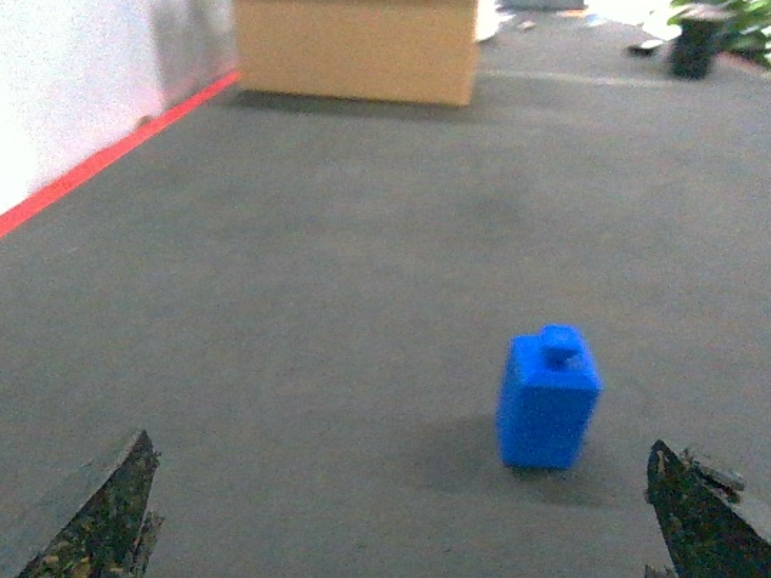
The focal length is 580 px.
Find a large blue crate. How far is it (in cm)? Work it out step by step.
Location: (551, 384)
Endpoints: (502, 388), (593, 407)
Apparent size = √((593 − 502)² + (407 − 388)²) = 93 px
True size ≈ 5.4 cm
Distance = focal length × true size ÷ apparent size = 580 × 5.4 ÷ 93 = 33.7 cm
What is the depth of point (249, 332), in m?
0.478
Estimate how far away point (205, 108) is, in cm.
106.7
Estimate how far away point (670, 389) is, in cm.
42.3
